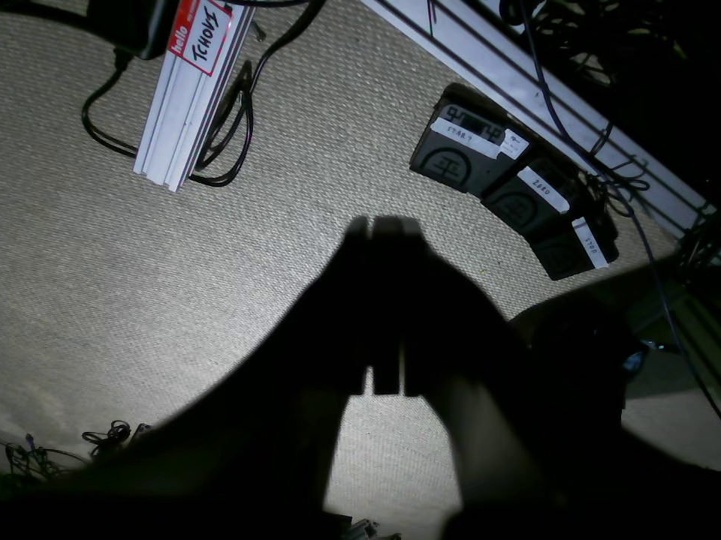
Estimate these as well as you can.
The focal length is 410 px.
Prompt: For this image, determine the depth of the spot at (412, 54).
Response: 514 mm

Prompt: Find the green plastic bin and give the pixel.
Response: I don't see the green plastic bin anywhere in the frame.

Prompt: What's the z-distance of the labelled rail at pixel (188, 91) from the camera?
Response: 475 mm

